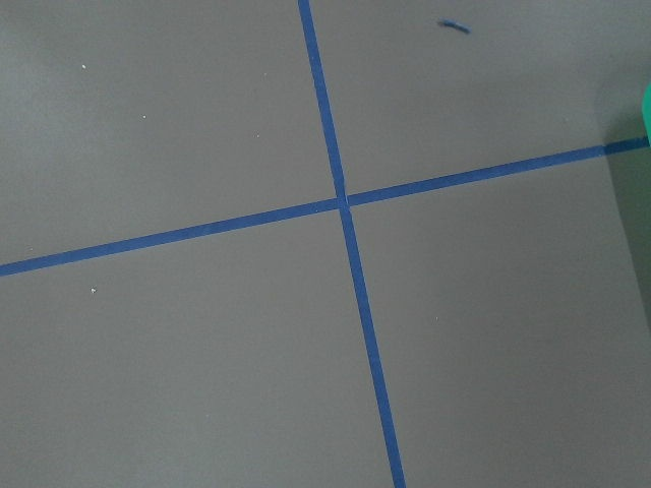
Prompt: From the surface at (193,423), how far is the surface at (481,359) (inches)?
Response: Roughly 10.7 inches

Prompt: I'm wondering how far the surface at (471,94) is from the surface at (213,125). Answer in inches.
Response: Roughly 9.6 inches

Prompt: If I drew a straight line from the surface at (449,26) to the surface at (441,389), how long would it be (inches)?
Response: Roughly 13.3 inches

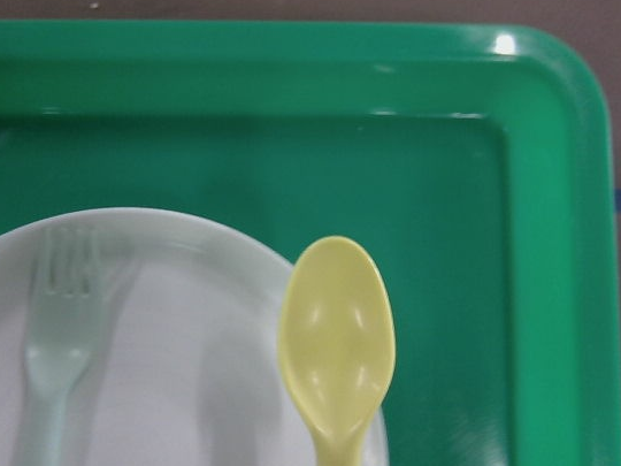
Prompt: From the surface at (611,223), how far is the surface at (438,303) (inches)?
Response: Roughly 2.6 inches

Prompt: I'm wondering how far the surface at (10,82) is from the surface at (147,233). Answer in inches.
Response: Roughly 2.6 inches

Prompt: If I drew a straight line from the surface at (192,442) to the surface at (411,276), how long would it be (inches)?
Response: Roughly 3.9 inches

